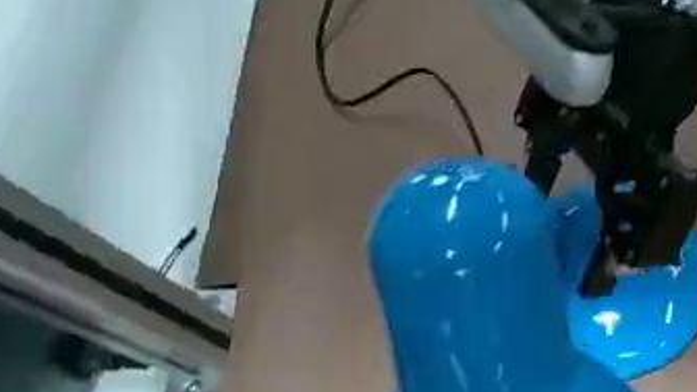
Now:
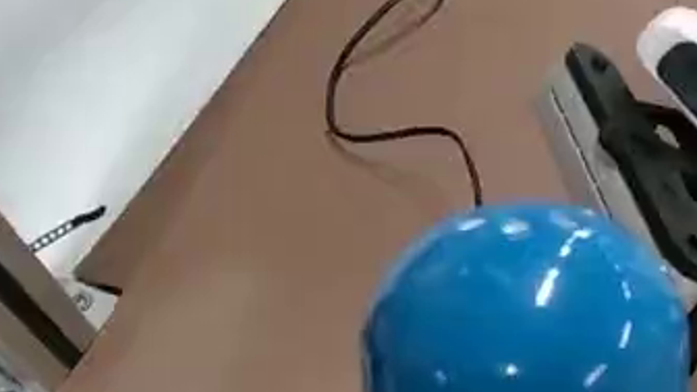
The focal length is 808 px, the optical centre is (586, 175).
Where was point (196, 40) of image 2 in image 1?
[200, 74]
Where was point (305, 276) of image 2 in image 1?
[364, 221]
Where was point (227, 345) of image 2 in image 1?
[329, 292]
